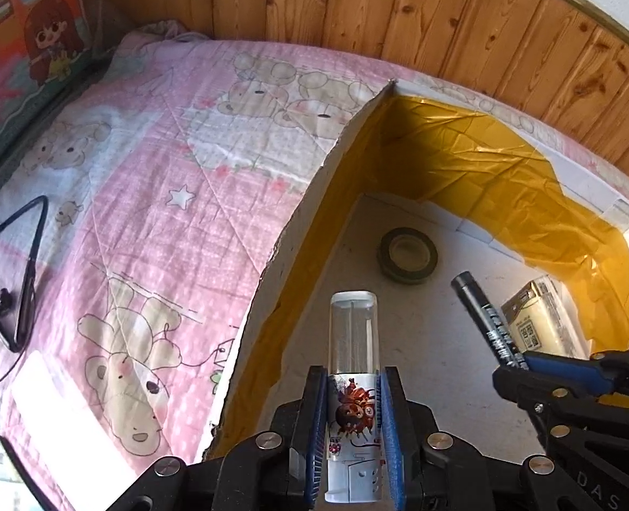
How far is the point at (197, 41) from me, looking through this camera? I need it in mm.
415
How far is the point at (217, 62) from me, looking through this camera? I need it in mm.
384
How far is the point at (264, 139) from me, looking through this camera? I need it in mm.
318
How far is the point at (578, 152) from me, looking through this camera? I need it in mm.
380
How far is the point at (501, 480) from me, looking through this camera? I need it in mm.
57
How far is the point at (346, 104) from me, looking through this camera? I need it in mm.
354
